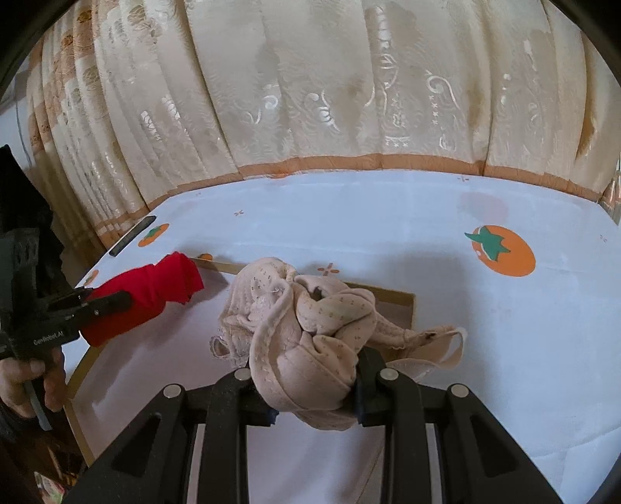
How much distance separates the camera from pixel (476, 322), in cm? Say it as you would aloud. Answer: fifteen centimetres
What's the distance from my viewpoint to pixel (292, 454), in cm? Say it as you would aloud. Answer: eleven centimetres
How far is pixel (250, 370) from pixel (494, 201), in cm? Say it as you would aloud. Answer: thirty-six centimetres
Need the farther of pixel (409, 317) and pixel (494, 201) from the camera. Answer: pixel (494, 201)
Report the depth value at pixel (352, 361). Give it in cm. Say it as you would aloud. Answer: eight centimetres
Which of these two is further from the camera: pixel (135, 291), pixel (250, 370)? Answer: pixel (135, 291)
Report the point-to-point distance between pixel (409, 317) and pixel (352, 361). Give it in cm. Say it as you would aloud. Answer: nine centimetres
